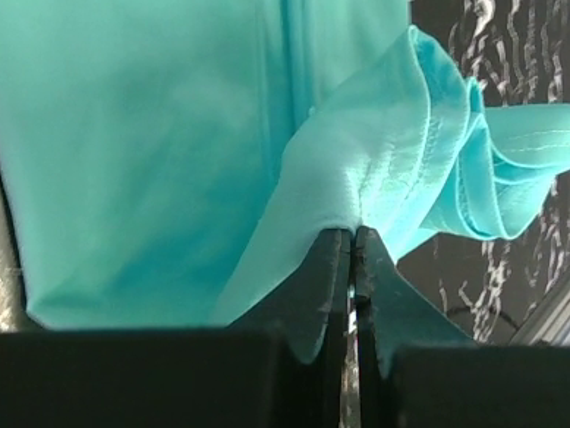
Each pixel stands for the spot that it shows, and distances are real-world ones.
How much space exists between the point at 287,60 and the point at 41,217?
0.126m

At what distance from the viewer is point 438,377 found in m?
0.033

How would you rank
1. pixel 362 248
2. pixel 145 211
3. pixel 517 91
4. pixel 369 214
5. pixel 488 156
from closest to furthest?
pixel 362 248 < pixel 369 214 < pixel 488 156 < pixel 145 211 < pixel 517 91

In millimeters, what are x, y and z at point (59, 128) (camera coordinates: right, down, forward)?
(-81, -32, 217)

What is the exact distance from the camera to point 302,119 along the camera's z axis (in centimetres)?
28.1

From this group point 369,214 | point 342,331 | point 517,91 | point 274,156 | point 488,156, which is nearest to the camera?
point 342,331

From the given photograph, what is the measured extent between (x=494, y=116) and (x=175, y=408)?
209mm

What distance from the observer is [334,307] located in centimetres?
9.0

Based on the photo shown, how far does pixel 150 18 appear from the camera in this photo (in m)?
0.229

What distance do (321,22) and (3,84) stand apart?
0.476ft

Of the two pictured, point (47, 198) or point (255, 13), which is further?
point (255, 13)

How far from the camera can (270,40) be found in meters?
0.262

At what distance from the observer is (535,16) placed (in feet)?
1.490

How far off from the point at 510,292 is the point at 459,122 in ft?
1.420

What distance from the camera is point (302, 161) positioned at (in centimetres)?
15.8

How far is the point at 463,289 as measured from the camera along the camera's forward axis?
480 mm

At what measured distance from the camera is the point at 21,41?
201 millimetres

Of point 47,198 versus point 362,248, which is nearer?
point 362,248

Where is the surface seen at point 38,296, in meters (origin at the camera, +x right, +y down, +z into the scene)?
(-0.091, 0.030, 0.230)

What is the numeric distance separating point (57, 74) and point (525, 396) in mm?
213

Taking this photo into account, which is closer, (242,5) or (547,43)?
(242,5)

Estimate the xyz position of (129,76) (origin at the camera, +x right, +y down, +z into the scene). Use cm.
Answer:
(-6.0, -5.4, 23.0)

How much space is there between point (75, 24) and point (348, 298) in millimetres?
167
